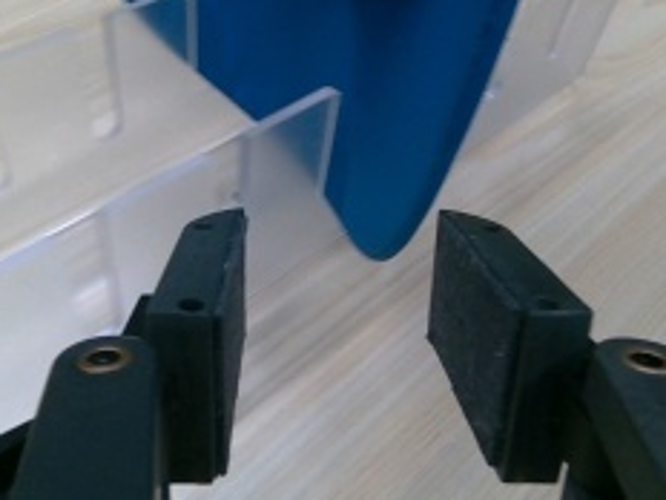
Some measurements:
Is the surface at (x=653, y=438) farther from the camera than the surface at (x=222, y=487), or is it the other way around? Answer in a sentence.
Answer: The surface at (x=222, y=487) sits farther back.
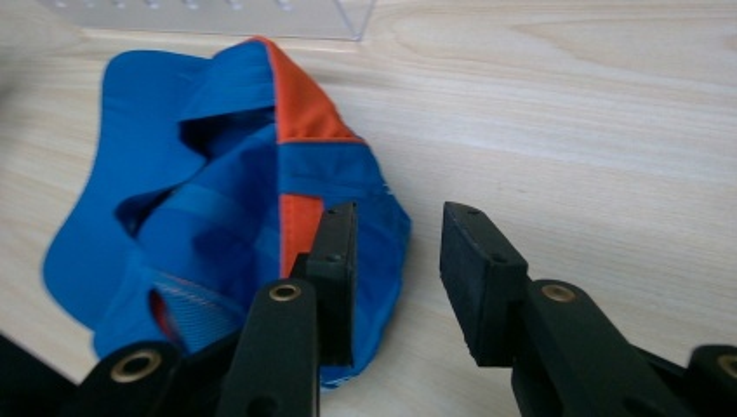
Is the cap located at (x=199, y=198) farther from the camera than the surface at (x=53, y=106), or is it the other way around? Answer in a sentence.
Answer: The surface at (x=53, y=106) sits farther back.
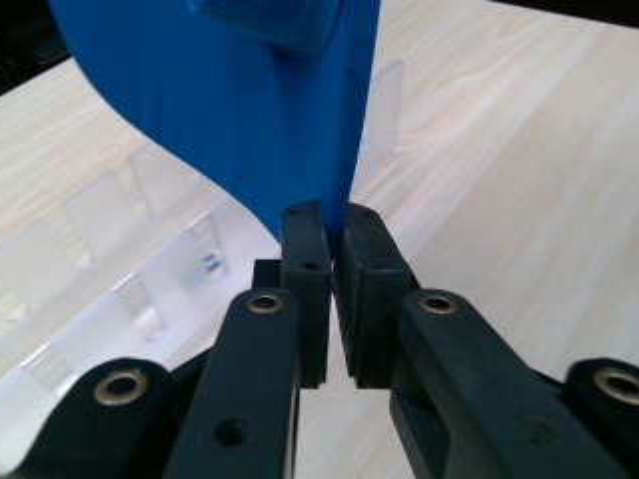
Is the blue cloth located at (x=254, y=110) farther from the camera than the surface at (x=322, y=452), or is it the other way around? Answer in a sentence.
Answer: The surface at (x=322, y=452) sits farther back.
